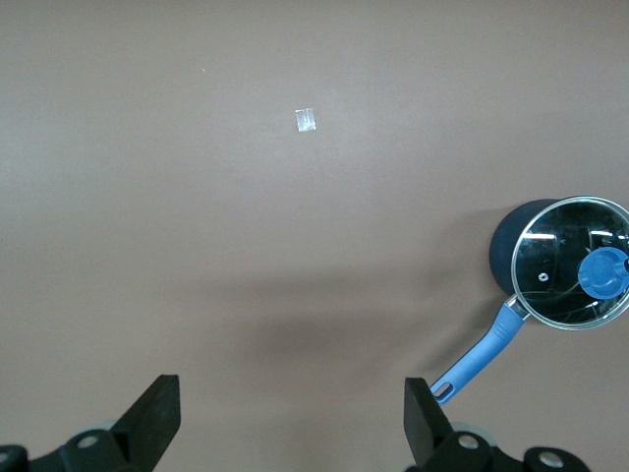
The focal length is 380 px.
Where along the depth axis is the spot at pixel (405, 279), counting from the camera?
22.3 in.
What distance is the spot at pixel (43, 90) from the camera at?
21.3 in.
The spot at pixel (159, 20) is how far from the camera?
20.7 in.
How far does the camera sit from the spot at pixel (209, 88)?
21.2 in.
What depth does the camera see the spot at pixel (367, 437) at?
23.6 in.
